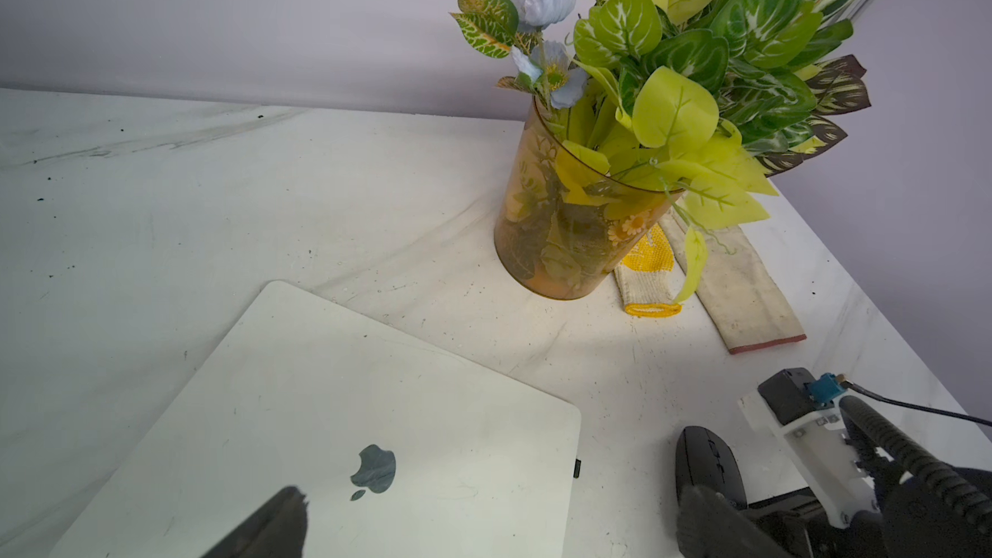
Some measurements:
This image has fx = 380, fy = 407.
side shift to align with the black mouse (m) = 0.186 right
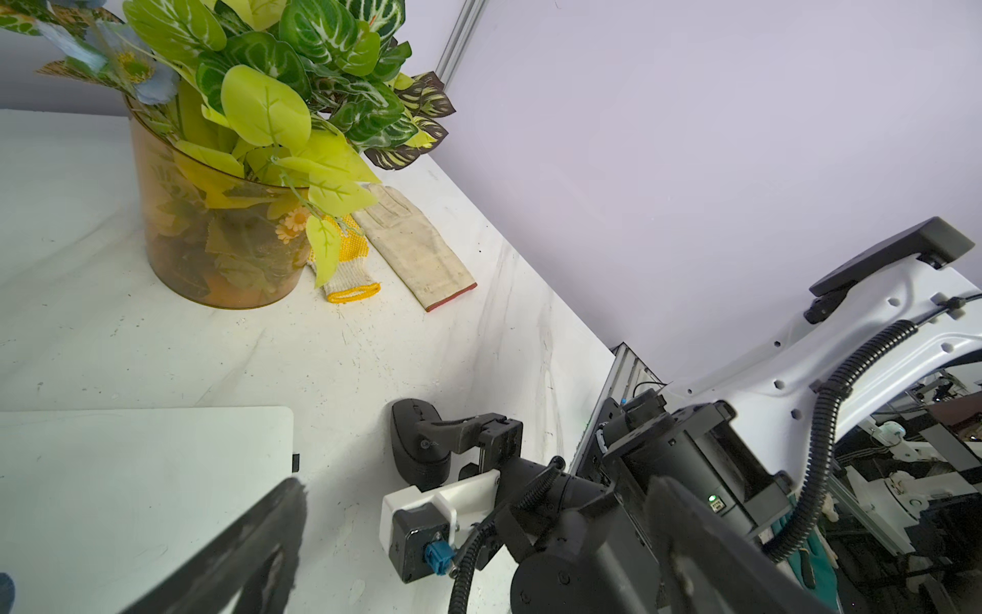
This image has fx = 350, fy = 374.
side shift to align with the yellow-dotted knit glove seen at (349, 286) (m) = 0.177 left
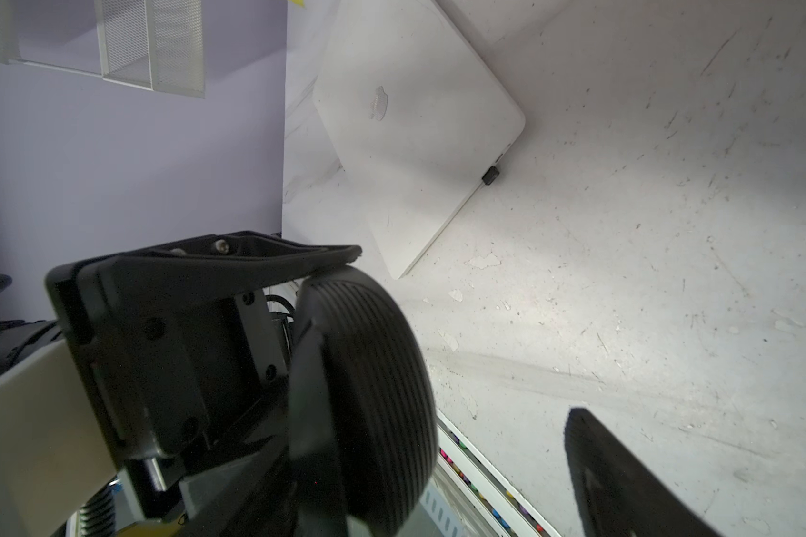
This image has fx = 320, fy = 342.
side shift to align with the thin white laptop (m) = 0.017 left
